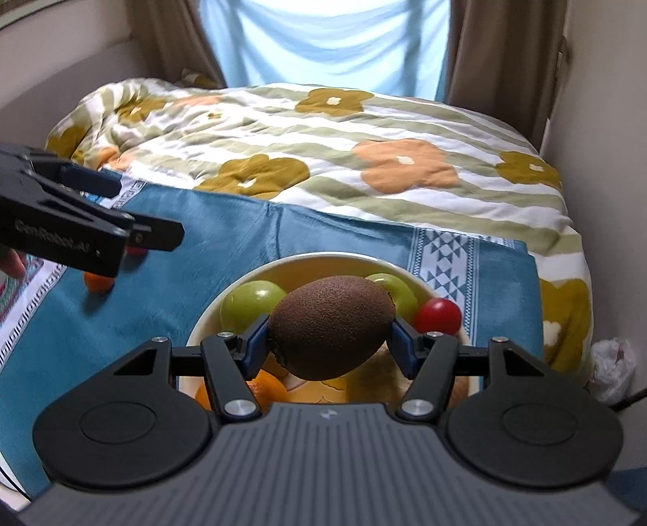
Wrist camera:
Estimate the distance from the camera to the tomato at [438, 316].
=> 18.2cm
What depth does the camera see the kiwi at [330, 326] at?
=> 11.7cm
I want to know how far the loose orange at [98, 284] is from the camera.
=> 24.3cm
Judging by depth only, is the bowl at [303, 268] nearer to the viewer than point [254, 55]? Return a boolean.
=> true
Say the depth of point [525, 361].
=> 7.0cm
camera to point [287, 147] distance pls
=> 78.9cm
